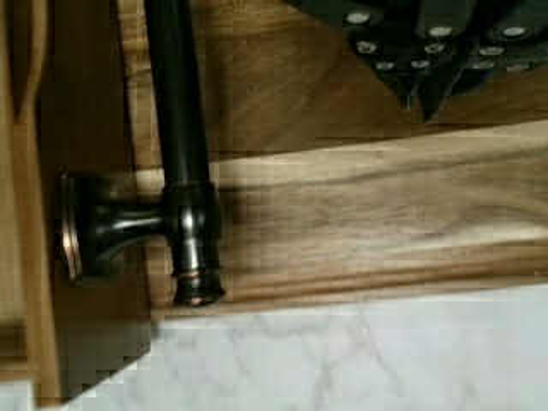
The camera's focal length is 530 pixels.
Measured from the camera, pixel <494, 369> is twelve inches away.
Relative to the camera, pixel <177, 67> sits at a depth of ten inches.
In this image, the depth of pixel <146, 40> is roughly thirteen inches.
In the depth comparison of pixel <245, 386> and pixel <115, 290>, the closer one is pixel <115, 290>.
